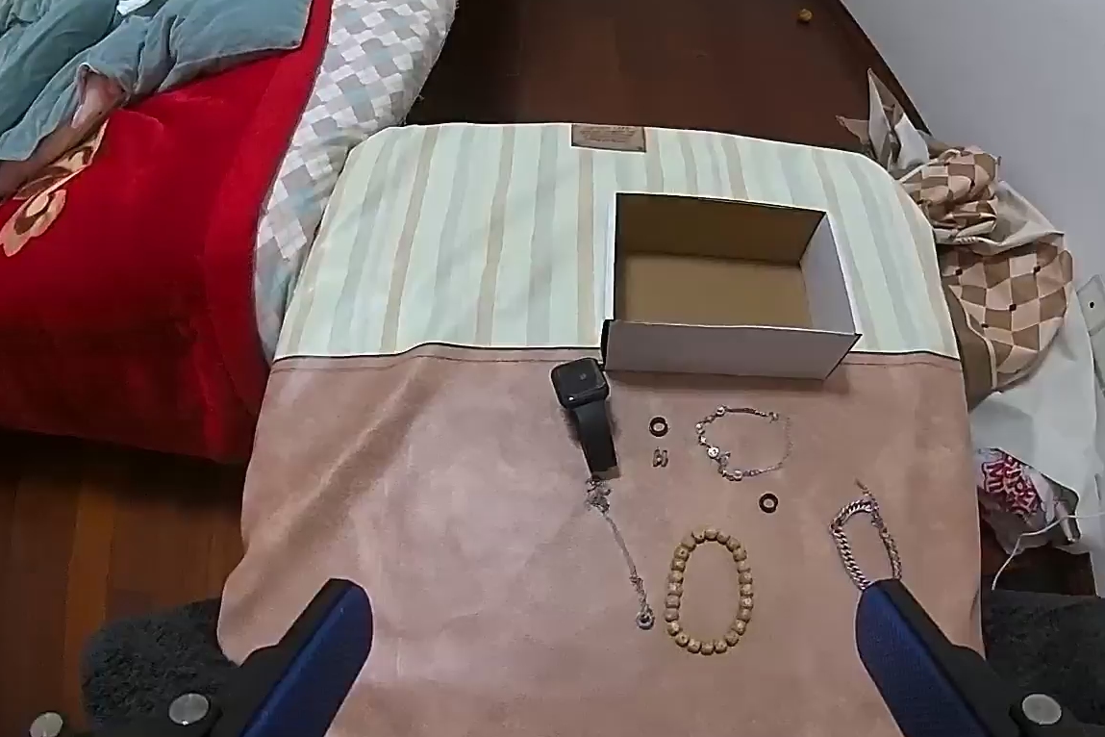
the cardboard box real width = 19cm
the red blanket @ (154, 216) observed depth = 43cm
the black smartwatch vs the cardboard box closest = the black smartwatch
